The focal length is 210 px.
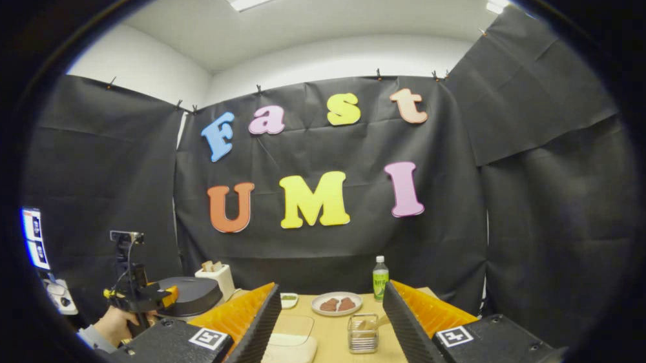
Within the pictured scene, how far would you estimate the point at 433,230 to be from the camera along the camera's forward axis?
0.910 m

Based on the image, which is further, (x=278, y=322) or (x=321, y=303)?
(x=321, y=303)

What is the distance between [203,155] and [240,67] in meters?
1.732

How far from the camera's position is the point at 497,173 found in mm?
759

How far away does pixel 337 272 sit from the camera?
91.6 centimetres

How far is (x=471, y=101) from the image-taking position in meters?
0.890

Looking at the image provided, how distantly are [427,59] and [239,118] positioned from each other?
5.487ft

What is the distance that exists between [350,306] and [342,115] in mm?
1092

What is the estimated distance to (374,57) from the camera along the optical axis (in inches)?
60.67

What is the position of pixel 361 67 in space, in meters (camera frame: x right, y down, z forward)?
(0.334, -1.166, 1.576)

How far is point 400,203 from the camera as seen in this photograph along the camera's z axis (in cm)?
95.3

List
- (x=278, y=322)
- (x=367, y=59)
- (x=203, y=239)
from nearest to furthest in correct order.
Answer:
(x=278, y=322)
(x=203, y=239)
(x=367, y=59)

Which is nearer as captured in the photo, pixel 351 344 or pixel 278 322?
pixel 351 344

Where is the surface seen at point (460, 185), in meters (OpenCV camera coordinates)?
(0.717, 0.004, 0.920)

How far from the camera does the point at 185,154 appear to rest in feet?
3.866

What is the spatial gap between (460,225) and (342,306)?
736 mm

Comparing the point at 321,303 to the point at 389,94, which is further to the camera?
the point at 389,94

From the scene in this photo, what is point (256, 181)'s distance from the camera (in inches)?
43.33

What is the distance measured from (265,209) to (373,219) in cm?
55.0

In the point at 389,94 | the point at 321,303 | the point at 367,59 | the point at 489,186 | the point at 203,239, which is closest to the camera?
the point at 321,303

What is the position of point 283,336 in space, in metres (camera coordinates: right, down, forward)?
(-0.109, 0.468, 0.406)

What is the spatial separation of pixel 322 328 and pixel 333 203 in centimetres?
66.9

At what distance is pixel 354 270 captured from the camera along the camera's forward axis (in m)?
0.908
